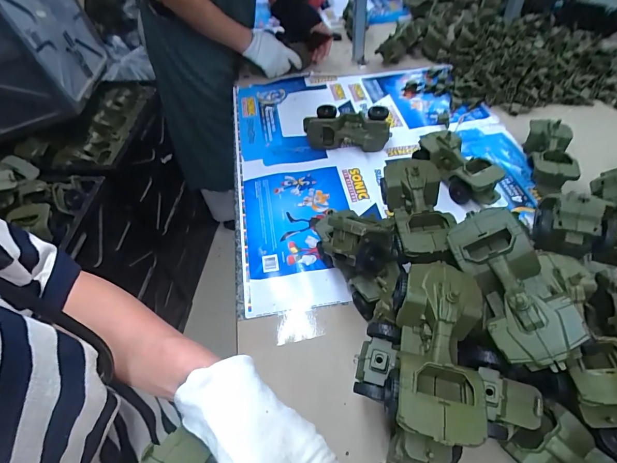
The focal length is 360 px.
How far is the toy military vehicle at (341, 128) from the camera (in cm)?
81.2
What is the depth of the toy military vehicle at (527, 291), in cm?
40.1
